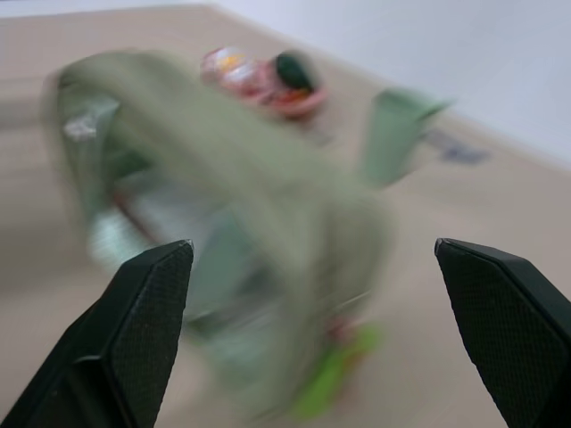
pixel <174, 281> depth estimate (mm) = 85
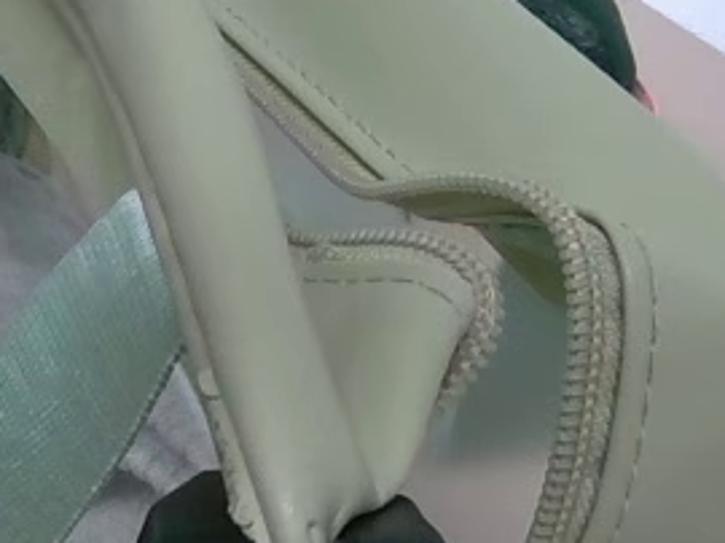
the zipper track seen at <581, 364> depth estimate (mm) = 94
